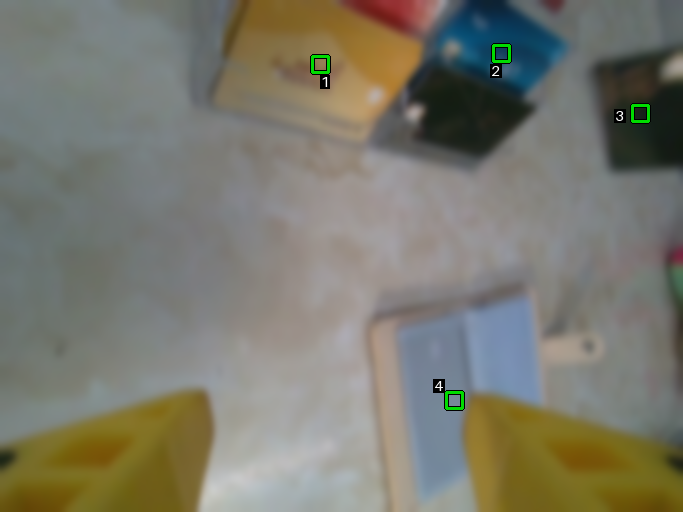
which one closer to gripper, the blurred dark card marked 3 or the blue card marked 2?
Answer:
The blurred dark card.
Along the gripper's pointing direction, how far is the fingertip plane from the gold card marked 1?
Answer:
0.135 m.
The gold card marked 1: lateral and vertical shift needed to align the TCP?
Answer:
0.008 m left / 0.068 m up.
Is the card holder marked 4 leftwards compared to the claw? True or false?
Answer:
False.
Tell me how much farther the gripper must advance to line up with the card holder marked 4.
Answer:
0.119 m.
